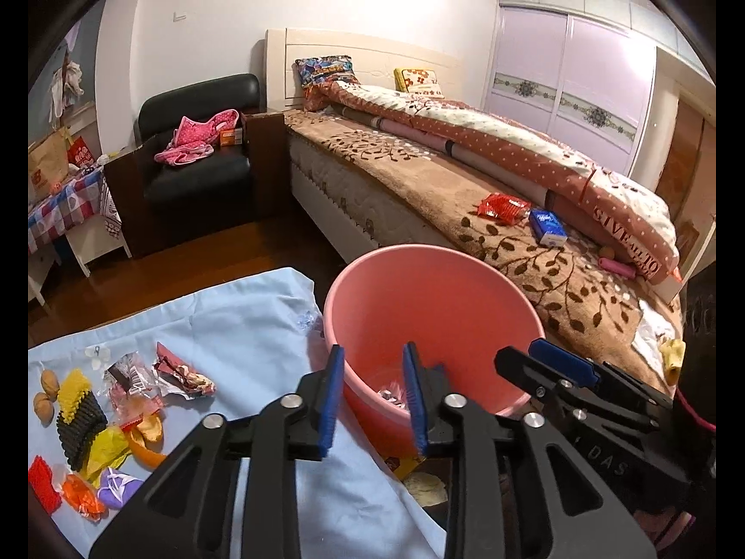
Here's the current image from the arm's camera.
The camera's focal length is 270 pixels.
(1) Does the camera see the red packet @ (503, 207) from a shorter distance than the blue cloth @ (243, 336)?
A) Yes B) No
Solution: B
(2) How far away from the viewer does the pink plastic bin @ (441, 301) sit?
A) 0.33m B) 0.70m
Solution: A
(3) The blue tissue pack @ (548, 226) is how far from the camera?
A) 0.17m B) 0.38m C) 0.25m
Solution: B
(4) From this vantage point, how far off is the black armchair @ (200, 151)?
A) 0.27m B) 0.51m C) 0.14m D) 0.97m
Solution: D
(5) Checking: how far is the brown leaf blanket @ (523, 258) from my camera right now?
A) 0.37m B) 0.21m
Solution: A
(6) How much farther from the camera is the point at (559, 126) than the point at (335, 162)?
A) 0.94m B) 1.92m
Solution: A
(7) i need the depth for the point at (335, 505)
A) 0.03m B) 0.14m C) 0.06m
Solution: B
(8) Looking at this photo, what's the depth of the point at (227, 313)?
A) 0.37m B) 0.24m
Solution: B
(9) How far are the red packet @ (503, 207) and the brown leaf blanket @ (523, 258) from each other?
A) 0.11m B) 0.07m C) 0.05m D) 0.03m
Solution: A
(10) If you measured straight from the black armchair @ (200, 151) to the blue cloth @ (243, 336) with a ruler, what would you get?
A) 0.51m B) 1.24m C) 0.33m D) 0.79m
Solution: B
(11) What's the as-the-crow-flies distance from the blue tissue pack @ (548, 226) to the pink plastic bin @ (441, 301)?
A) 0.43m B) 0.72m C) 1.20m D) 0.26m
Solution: D
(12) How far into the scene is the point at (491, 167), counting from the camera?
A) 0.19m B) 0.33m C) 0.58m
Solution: C
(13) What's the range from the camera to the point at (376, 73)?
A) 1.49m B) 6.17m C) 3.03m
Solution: A
